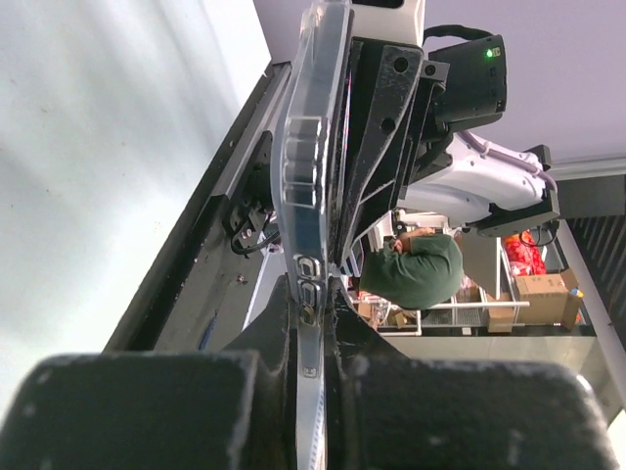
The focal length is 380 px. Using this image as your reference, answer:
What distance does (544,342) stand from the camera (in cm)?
416.1

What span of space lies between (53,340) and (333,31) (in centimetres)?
24.2

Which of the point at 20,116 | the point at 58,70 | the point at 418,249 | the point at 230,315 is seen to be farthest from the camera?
the point at 418,249

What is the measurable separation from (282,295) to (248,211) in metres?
0.360

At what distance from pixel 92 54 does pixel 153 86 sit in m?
0.063

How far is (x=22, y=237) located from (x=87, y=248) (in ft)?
0.143

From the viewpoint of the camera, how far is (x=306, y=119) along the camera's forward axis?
0.075 m

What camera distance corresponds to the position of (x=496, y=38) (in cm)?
26.0

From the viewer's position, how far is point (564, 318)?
161.79 inches

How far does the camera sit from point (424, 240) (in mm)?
2054

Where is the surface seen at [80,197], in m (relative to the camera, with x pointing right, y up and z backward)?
(-0.158, 0.027, -0.254)

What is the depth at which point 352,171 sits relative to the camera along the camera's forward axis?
0.677ft

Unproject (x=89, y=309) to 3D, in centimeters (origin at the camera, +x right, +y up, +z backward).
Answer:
(-15.3, -4.8, -25.5)

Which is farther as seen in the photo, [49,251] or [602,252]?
[602,252]

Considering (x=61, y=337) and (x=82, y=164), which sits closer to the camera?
(x=61, y=337)

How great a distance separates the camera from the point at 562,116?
68.0 cm

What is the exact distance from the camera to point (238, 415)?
0.035m

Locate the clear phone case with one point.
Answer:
(311, 187)
